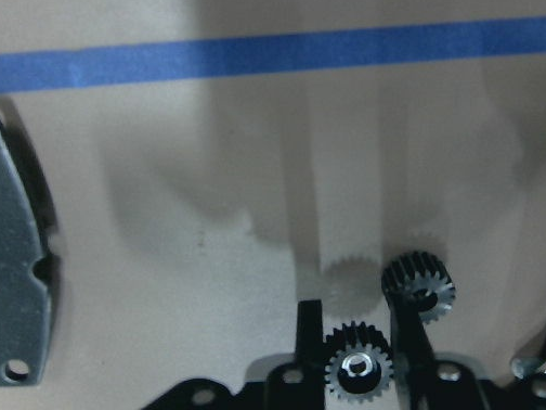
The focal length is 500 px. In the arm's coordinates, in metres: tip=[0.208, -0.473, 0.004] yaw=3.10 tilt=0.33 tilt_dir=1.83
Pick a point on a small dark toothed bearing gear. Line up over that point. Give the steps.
Small dark toothed bearing gear: pixel (416, 274)
Where the gripper would land: (355, 331)
Gap right in the picture ≈ 0.017 m
Gap up in the picture ≈ 0.024 m
Picture right, in the arm's axes = (cos(yaw), sin(yaw)) = (cos(3.10), sin(3.10)) = (-0.999, 0.042)
Picture up, in the arm's axes = (-sin(yaw), cos(yaw)) = (-0.042, -0.999)
Move = gap right * picture right + gap up * picture up = 0.017 * (-0.999, 0.042) + 0.024 * (-0.042, -0.999) = (-0.018, -0.023) m
Target = tip + move = (0.208, -0.473) + (-0.018, -0.023) = (0.190, -0.496) m
Length of the move = sqrt((-0.018)^2 + (-0.023)^2) = 0.029 m
Already lined up (within 0.02 m)? 0.029 >= 0.02, so no
